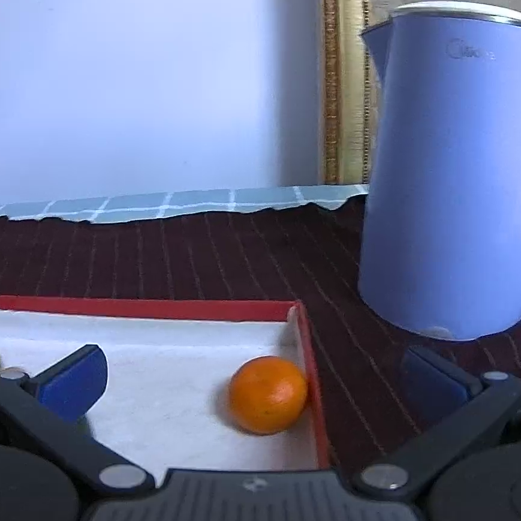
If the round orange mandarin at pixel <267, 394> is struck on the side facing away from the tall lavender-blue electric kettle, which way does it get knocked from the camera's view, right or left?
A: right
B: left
A
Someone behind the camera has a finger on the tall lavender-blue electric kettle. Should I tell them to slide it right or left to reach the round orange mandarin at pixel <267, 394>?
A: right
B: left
B
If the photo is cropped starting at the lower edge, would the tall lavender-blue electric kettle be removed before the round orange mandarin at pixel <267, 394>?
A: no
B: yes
A
